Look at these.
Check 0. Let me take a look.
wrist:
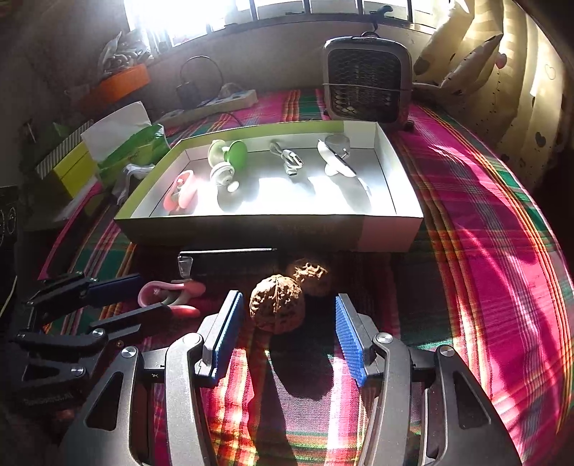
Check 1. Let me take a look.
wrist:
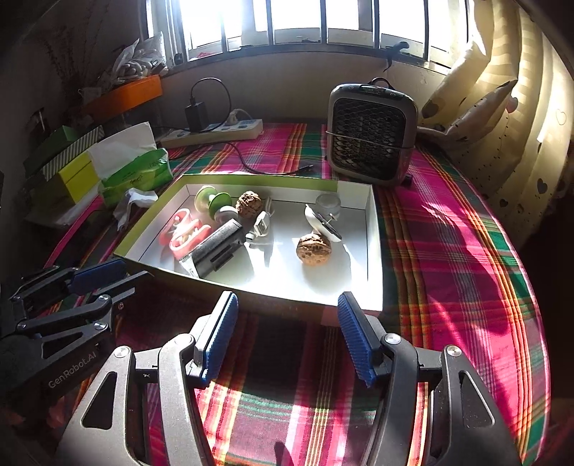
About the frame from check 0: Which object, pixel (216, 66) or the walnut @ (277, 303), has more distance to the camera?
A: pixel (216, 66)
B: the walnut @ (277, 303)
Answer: A
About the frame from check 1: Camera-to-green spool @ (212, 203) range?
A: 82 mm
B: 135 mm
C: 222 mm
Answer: C
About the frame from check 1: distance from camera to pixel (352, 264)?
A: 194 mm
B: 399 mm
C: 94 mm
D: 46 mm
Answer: A
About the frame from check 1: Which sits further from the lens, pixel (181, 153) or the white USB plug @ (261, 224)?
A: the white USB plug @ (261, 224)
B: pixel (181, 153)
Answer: B
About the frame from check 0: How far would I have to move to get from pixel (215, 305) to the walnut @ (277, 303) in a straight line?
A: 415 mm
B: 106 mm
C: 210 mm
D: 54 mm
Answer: D
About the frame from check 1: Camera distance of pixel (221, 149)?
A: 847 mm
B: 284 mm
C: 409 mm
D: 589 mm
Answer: C
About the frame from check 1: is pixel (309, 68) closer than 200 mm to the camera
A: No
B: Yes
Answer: A
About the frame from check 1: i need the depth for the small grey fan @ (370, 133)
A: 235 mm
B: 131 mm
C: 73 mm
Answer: A
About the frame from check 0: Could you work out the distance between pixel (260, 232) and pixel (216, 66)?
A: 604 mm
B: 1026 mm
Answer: A
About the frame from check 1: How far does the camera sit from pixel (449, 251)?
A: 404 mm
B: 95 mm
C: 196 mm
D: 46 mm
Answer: C
